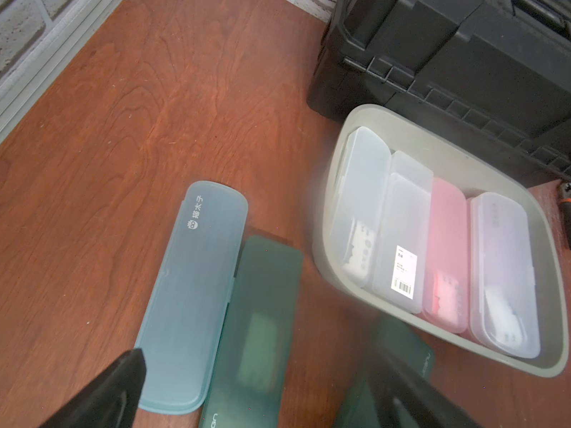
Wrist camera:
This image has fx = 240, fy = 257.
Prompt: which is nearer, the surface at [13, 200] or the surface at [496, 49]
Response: the surface at [13, 200]

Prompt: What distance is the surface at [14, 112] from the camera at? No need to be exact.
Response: ~248 mm

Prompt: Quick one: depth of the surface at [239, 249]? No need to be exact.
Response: ~266 mm

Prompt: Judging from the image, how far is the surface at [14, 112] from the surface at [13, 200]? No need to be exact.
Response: ~111 mm

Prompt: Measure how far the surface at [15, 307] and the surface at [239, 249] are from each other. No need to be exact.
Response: ~213 mm

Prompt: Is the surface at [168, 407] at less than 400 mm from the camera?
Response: yes

